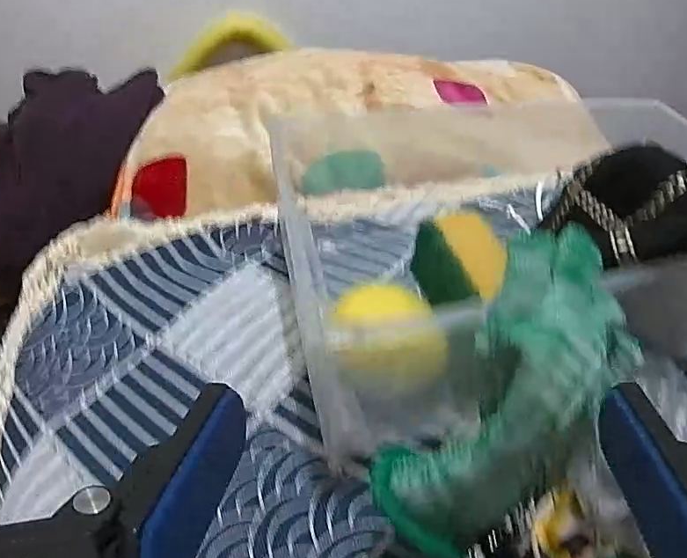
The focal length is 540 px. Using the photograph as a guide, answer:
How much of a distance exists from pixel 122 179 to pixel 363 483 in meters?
0.55

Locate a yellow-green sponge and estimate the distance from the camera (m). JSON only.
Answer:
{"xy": [459, 253], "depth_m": 0.213}

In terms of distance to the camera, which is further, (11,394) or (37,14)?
(37,14)

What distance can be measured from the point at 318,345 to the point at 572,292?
0.07 m

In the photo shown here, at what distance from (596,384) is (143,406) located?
18.9 cm

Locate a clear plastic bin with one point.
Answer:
[327,297]

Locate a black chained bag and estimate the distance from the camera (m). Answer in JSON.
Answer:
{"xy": [653, 209], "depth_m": 0.183}

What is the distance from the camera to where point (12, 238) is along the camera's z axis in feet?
1.85

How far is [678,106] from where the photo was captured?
1.76 m

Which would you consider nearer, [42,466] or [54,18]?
[42,466]

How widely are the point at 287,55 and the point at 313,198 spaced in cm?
58.0

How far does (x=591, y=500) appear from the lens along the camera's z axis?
0.14m

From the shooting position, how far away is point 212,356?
252 millimetres

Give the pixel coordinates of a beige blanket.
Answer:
(371,103)

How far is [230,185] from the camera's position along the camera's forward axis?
60.4cm

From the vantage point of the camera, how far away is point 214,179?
60.4cm

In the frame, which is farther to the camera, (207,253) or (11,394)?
(207,253)

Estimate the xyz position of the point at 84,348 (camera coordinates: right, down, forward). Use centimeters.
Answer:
(-13.5, 3.7, 25.6)

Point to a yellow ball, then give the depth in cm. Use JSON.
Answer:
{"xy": [389, 332], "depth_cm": 16.0}

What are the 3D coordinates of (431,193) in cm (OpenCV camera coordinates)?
(5.6, -5.5, 33.9)

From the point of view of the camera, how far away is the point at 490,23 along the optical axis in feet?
4.86

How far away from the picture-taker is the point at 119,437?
0.22 m
